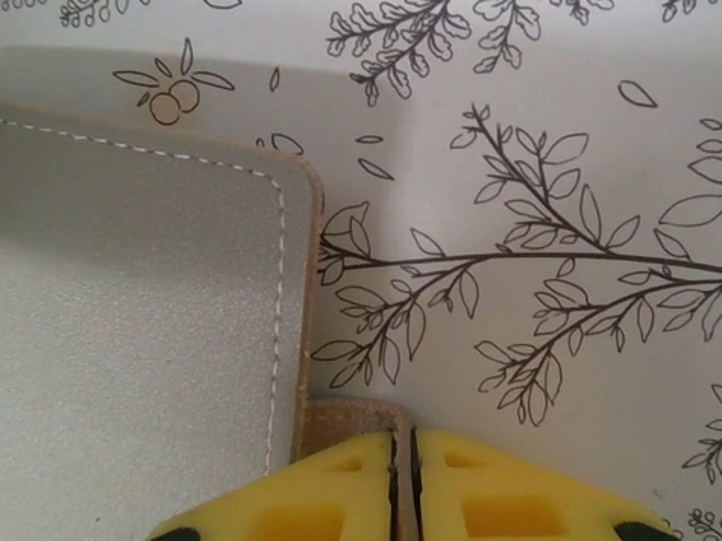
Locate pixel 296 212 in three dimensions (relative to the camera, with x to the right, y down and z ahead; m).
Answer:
(-0.009, -0.008, 0.087)

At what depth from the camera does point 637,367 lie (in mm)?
85

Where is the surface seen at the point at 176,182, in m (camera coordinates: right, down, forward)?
(-0.027, -0.013, 0.089)

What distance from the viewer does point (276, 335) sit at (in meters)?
0.091

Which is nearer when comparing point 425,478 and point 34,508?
point 425,478

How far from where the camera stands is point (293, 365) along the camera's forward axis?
3.60 inches

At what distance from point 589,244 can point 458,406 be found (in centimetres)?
3.2

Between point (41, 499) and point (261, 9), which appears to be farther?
point (41, 499)

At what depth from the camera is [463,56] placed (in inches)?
3.16

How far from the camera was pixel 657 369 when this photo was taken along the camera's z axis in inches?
3.32

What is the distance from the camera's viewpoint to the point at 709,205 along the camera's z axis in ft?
0.254

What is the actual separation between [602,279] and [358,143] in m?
0.040

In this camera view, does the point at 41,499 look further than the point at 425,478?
Yes

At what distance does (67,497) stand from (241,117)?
71 millimetres

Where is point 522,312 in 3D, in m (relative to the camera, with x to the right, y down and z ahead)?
(0.024, 0.006, 0.087)

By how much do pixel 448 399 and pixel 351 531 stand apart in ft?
0.109

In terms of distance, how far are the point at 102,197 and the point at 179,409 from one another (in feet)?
0.115

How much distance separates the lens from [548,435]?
91 millimetres

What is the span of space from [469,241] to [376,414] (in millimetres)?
31

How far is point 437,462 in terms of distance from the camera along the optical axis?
3.11 inches

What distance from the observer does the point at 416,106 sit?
0.273ft
